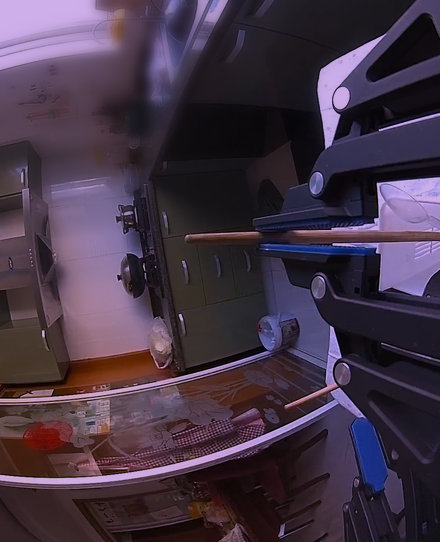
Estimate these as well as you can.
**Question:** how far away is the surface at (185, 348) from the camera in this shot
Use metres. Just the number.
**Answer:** 1.76

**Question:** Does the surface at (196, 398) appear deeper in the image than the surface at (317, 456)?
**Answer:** No

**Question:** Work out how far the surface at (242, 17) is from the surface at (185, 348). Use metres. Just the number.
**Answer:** 1.74

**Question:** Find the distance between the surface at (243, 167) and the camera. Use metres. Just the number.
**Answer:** 1.85

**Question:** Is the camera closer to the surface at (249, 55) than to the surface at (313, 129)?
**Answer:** Yes

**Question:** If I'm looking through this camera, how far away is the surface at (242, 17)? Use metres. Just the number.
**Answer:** 0.41

